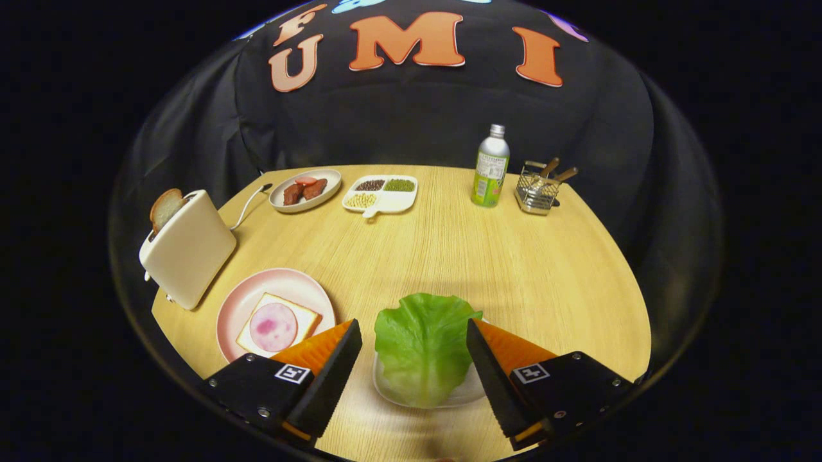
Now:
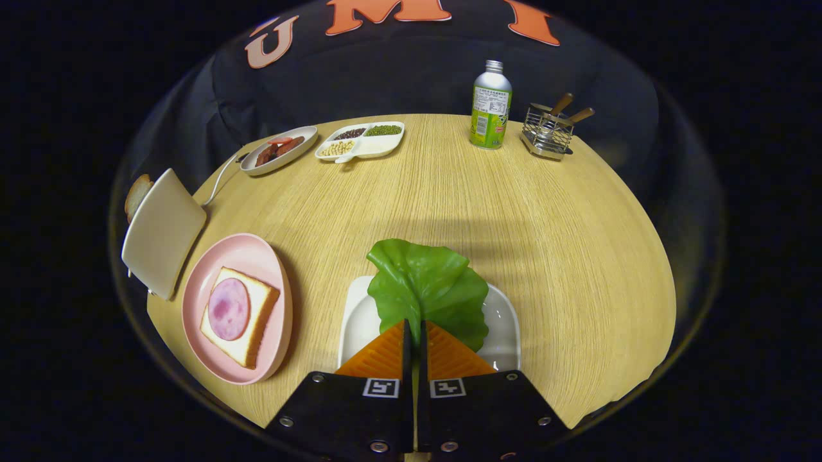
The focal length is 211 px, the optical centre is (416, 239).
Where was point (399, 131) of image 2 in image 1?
[413, 187]
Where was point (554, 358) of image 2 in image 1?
hidden
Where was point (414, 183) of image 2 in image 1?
[426, 239]
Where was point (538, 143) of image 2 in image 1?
[529, 199]
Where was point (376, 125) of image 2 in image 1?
[392, 178]
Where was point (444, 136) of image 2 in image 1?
[450, 194]
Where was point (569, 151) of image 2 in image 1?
[556, 203]
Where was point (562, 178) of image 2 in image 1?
[546, 233]
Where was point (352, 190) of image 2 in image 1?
[377, 242]
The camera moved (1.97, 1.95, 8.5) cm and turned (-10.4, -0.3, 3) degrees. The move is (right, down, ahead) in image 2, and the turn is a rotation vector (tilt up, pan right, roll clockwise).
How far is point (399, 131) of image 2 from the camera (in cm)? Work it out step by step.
Same point in image 1: (413, 187)
Lens distortion: too large to triangulate
Estimated depth ≈ 34.6 cm
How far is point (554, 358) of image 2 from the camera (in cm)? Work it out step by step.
Same point in image 1: hidden, so can't triangulate
Estimated depth ≈ 12.5 cm
